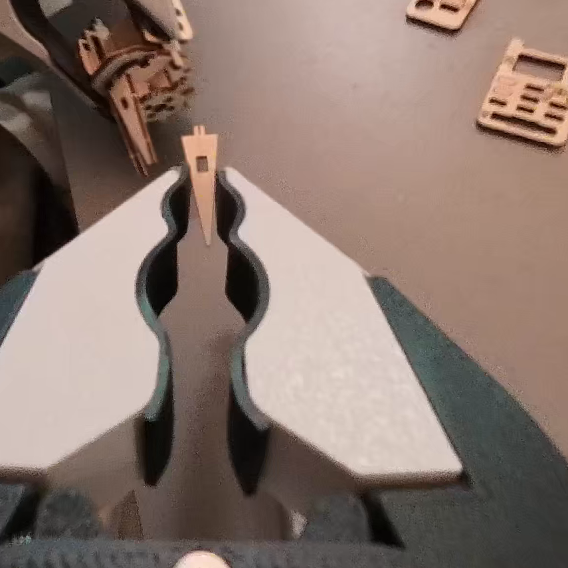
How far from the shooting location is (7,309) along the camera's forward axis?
0.08 metres

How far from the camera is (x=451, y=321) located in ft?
0.61

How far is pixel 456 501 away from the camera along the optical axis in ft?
0.22

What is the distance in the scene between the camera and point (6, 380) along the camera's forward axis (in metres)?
0.07

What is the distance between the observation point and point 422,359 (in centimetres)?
8.5

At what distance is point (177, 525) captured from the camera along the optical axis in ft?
0.59
